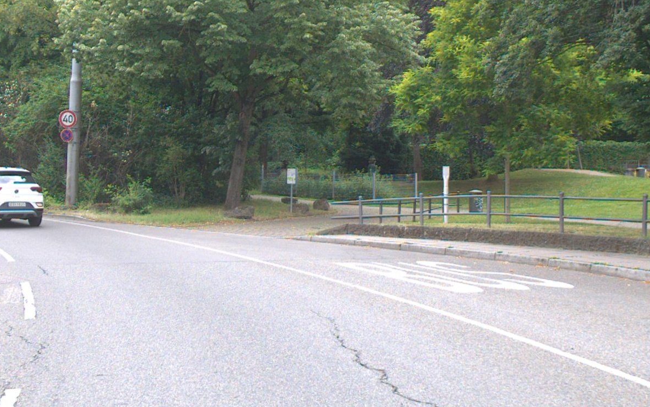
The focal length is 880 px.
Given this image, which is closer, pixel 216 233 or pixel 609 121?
pixel 216 233

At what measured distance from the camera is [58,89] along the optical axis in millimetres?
32808

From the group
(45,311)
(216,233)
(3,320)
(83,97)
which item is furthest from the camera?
(83,97)

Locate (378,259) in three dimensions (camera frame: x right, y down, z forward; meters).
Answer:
(0.93, 0.93, 15.70)

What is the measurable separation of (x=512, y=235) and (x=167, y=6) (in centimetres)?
1311

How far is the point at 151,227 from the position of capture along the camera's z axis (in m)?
23.9

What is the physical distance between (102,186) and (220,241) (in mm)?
12523

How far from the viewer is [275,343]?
25.6ft

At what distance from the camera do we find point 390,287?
11.7 meters

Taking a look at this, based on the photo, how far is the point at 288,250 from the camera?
17.4 metres

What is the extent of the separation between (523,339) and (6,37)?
118 feet

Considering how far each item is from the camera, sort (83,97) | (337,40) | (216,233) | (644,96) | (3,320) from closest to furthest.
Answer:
(3,320), (644,96), (216,233), (337,40), (83,97)

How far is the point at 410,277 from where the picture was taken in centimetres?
1276

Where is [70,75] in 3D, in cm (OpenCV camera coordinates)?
(-1070, -512, 3635)

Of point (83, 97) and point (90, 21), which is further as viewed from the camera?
point (83, 97)

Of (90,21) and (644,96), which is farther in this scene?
(90,21)

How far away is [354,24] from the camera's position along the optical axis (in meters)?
29.1

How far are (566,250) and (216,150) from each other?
17.5m

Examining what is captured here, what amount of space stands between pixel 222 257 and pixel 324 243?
3688 mm

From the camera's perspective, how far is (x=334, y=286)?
38.2 feet

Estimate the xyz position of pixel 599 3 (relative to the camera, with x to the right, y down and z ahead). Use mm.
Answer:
(5171, -3616, 16928)

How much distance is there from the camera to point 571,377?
6.65 metres

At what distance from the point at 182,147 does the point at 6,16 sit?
12.4 m
